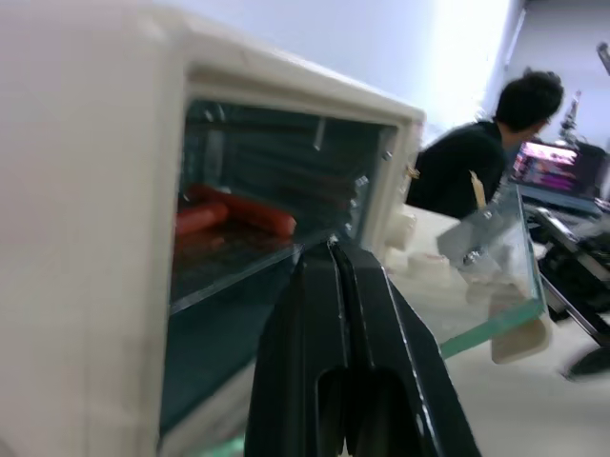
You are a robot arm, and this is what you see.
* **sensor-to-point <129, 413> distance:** 0.120 m
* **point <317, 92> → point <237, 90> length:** 0.050 m
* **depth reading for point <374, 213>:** 0.344 m
